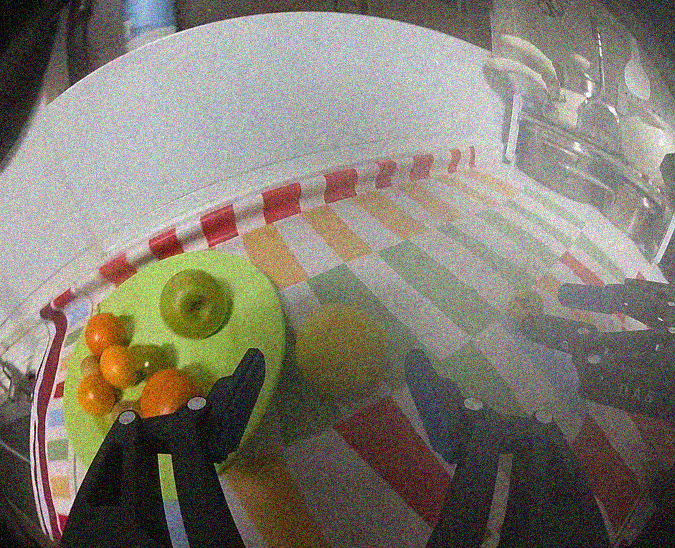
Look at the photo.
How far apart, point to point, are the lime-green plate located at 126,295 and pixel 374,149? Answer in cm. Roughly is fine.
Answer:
34
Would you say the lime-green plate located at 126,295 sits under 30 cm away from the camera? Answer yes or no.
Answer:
yes
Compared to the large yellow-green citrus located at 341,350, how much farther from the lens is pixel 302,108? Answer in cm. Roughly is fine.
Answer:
12
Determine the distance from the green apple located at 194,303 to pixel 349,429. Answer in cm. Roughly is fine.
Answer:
12
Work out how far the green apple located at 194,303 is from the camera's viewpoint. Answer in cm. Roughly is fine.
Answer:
15
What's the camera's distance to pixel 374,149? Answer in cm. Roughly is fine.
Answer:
31
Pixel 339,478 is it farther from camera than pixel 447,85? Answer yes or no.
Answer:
no
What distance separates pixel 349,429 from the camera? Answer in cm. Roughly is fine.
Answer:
13
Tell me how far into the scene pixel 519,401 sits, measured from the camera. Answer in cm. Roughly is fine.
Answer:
12
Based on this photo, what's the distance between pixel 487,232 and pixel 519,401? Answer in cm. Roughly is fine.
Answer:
19
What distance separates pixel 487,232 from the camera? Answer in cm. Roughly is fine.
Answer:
25
